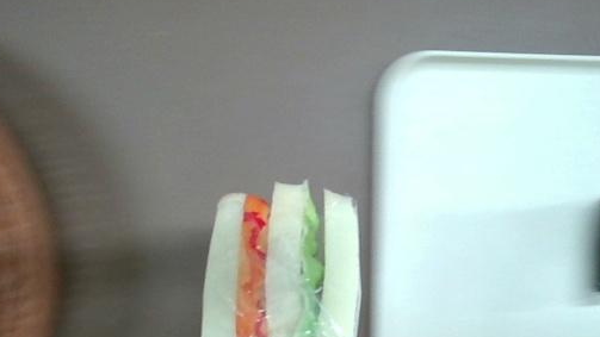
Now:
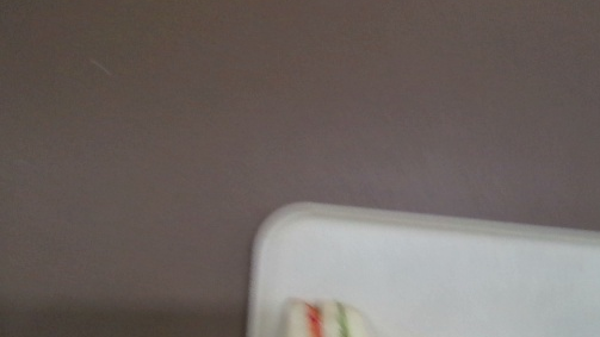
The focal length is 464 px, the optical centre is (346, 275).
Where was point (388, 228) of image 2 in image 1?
[502, 71]
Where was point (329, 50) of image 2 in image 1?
out of view
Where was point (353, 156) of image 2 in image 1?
out of view
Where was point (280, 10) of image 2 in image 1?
out of view
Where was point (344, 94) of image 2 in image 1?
out of view
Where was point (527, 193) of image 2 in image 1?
out of view
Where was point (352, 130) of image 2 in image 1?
out of view
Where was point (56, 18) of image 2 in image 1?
out of view
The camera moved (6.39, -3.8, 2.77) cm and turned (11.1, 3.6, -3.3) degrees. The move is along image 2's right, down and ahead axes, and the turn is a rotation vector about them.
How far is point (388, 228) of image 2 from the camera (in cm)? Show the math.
Match in image 1: (502, 71)
Lens distortion: small
With the camera's turn undone = (502, 71) rotated by (-11.1, -3.6, 3.3) degrees = (470, 181)
Disparity in x = 470 - 388 = 82 px
Pixels from centre = 470 - 346 = 124 px
Depth = (focal length * move right - pixels from centre * move ahead) / disparity = (464 * 6.39 - 124 * 2.77) / 82 = (2964.96 - 343.48) / 82 = 2621.48 / 82 = 32.0 cm
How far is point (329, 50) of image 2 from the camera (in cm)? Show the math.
Match in image 1: out of view, so can't triangulate
Estimated depth: about 30.9 cm
